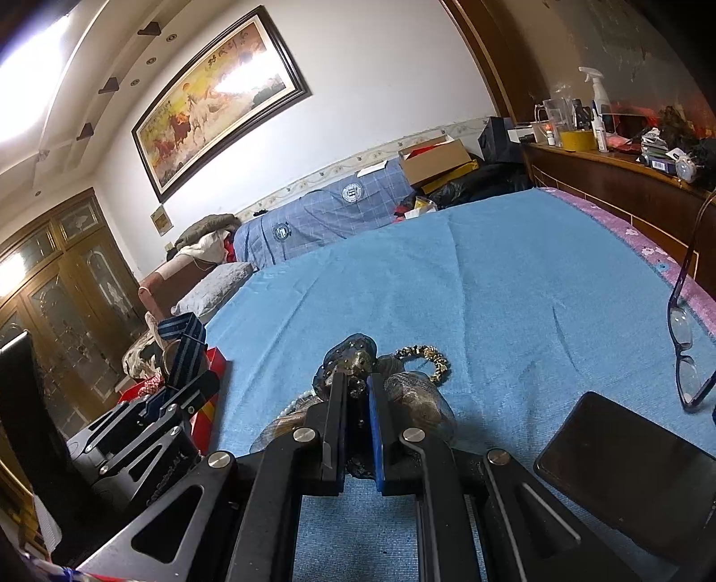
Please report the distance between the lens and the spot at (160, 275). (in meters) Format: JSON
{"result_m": 1.57}

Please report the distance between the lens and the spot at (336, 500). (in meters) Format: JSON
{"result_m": 0.17}

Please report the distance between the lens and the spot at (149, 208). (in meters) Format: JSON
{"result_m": 2.36}

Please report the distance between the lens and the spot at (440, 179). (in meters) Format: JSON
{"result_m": 1.18}

